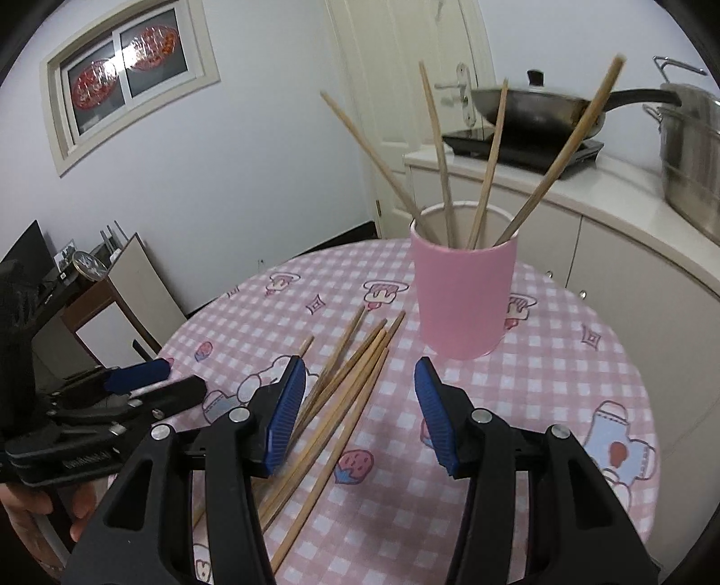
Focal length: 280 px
1. whether the surface at column 200, row 131 is farther from the viewer than the surface at column 317, row 128
Return a boolean.
false
2. I'd like the distance from the camera to the surface at column 184, row 221. Answer in centimetres. A rough figure will do. Just the number.
126
3. Relative to the camera, is the surface at column 452, row 367 nearer than the surface at column 516, row 273? Return a boolean.
true
4. Which has more distance from the camera: the surface at column 339, row 204 or the surface at column 542, row 155?
surface at column 339, row 204
